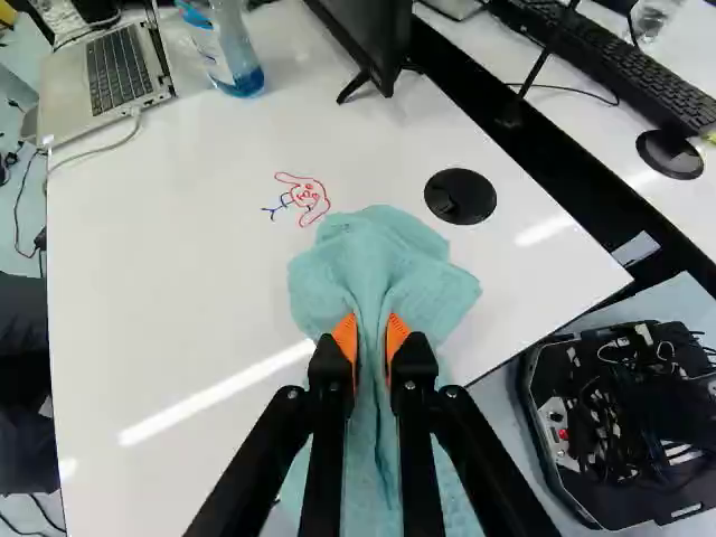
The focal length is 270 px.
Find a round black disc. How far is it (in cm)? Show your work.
Position in the image: (460, 198)
Opposite edges: (424, 196), (496, 196)
Size in the image = 496 − 424 = 72 px
Actual size ≈ 8.8 cm
Distance from the camera = focal length × actual size / size in the image = 270 × 8.8 / 72 = 33.0 cm
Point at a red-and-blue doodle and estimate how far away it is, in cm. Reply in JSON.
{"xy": [305, 198], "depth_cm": 34.1}
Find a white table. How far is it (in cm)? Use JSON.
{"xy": [167, 279], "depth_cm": 30.1}
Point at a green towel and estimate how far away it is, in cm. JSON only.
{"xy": [374, 270], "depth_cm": 17.8}
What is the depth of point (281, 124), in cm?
39.7
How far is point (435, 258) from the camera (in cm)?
19.5
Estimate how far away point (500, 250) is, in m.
0.301
